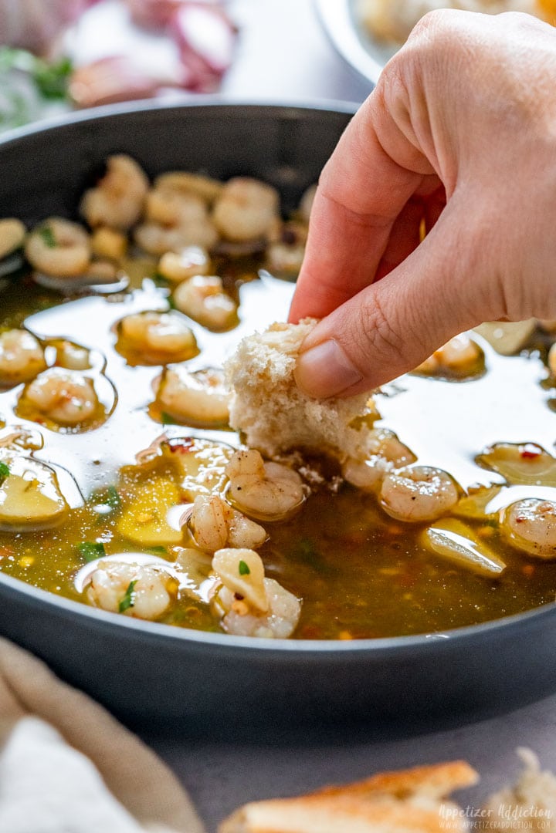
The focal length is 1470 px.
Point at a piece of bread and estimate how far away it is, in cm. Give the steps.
Position in the image: (287, 405)
Edge pixels: (234, 355), (364, 458)
Apparent span = √((364 − 234)² + (458 − 355)²) = 166 px
True span ≈ 4.0 cm
Depth = focal length × true span ÷ apparent span = 1470 × 4.0 ÷ 166 = 35.4 cm
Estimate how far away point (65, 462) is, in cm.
35.8
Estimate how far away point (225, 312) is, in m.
0.405
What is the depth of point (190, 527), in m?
0.340
